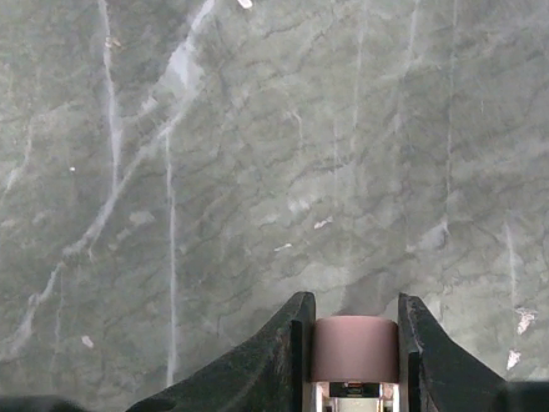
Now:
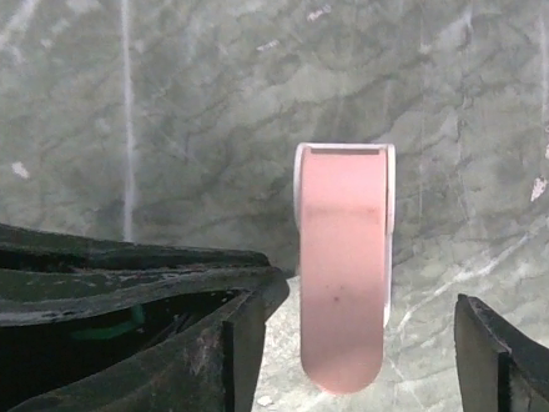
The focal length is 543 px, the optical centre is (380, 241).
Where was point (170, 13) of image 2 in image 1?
[207, 223]
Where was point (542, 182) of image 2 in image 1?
[515, 354]
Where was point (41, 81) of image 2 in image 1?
[107, 275]
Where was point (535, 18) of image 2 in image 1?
[501, 223]
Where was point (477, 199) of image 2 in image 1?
hidden
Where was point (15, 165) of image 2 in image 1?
[84, 337]
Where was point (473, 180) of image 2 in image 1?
hidden
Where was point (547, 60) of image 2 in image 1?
[513, 255]
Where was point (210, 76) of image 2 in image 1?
[237, 271]
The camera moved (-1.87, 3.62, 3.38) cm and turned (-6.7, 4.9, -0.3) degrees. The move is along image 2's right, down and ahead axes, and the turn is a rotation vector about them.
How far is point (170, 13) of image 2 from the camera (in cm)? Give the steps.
In image 1: (207, 223)
Lens distortion: small
Corrected for the turn = (207, 223) rotated by (6.7, -4.9, 0.3) degrees = (152, 156)
Disparity in y = 156 - 13 = 143 px
Pixels from centre = 156 - 241 = -85 px
Depth = (focal length * move down - pixels from centre * move ahead) / disparity = (543 * 3.62 - (-85) * 3.38) / 143 = (1965.66 - (-287.3)) / 143 = 2252.96 / 143 = 15.8 cm
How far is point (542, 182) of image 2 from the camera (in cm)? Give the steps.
In image 1: (515, 354)
Lens distortion: small
Corrected for the turn = (515, 354) rotated by (6.7, -4.9, 0.3) degrees = (464, 288)
Disparity in y = 288 - 182 = 106 px
Pixels from centre = 288 - 241 = 47 px
Depth = (focal length * move down - pixels from centre * move ahead) / disparity = (543 * 3.62 - 47 * 3.38) / 106 = (1965.66 - 158.86) / 106 = 1806.8 / 106 = 17.0 cm
